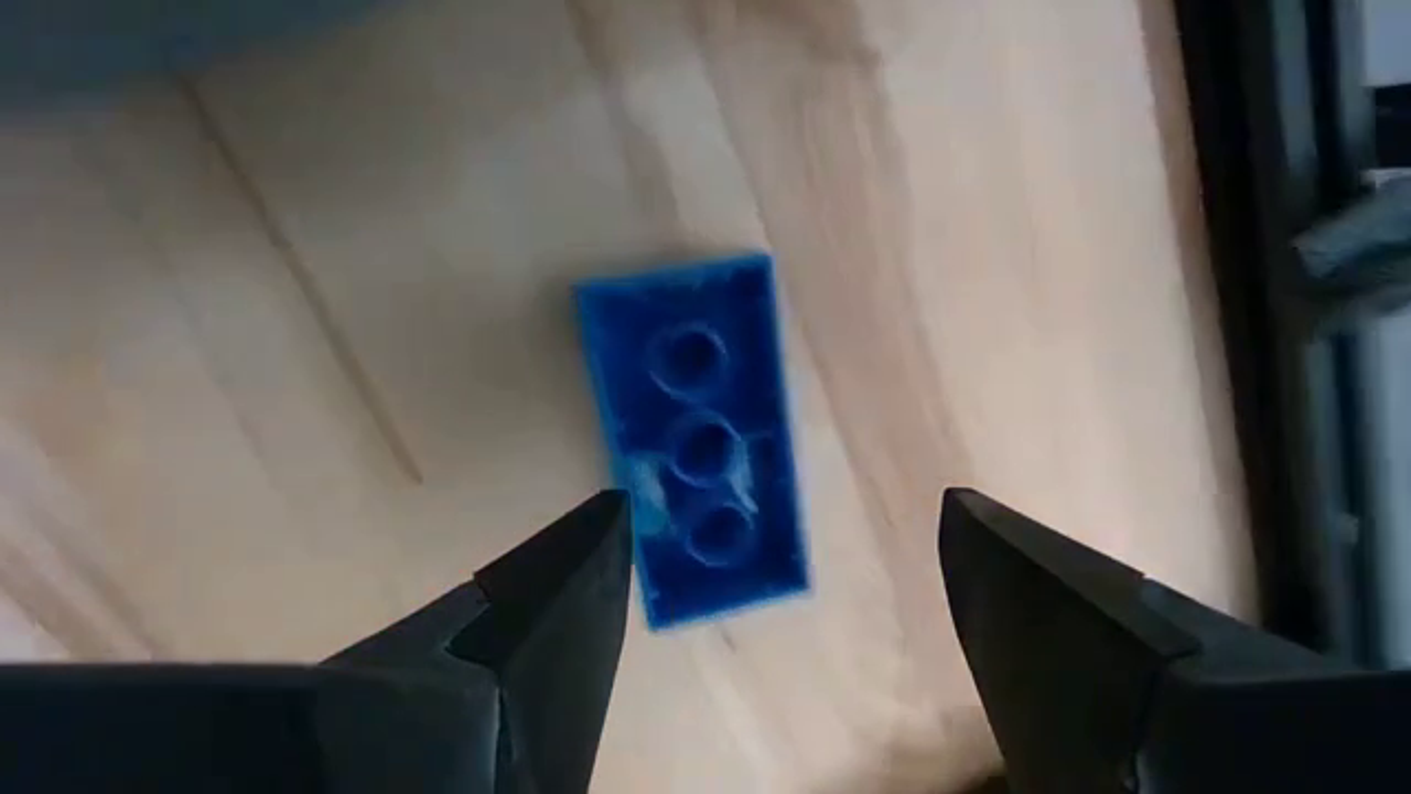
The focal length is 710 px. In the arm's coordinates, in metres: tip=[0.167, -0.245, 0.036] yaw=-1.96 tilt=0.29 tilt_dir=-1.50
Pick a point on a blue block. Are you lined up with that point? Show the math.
Blue block: pixel (704, 468)
Going straight down, the gripper lands at: (744, 478)
Error right in the picture ≈ -0.007 m
Error up in the picture ≈ 0.002 m
Picture right, in the arm's axes = (cos(yaw), sin(yaw)) = (cos(-1.96), sin(-1.96)) = (-0.379, -0.925)
Picture up, in the arm's axes = (-sin(yaw), cos(yaw)) = (0.925, -0.379)
Move = error right × picture right + error up × picture up = -0.007 × (-0.379, -0.925) + 0.002 × (0.925, -0.379) = (0.005, 0.006) m
Target = tip + move = (0.167, -0.245) + (0.005, 0.006) = (0.172, -0.239) m
Distance to move = √(0.005² + 0.006²) = 0.008 m
Lined up (within 0.02 m)? 0.008 < 0.02, so yes
